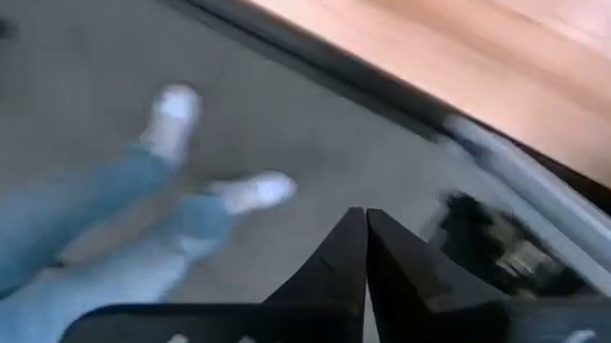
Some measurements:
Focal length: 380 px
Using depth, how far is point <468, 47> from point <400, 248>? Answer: 0.131m
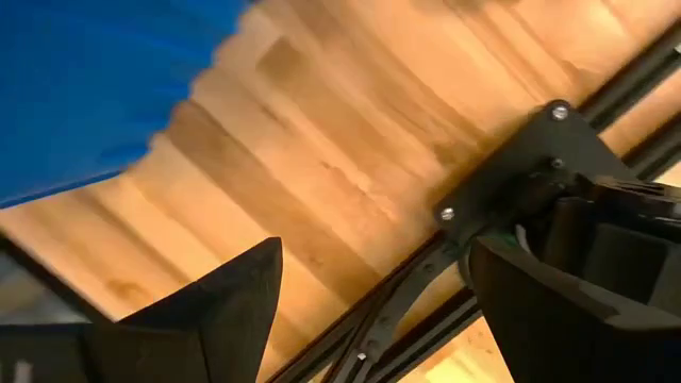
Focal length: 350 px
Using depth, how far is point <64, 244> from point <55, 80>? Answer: 0.265m
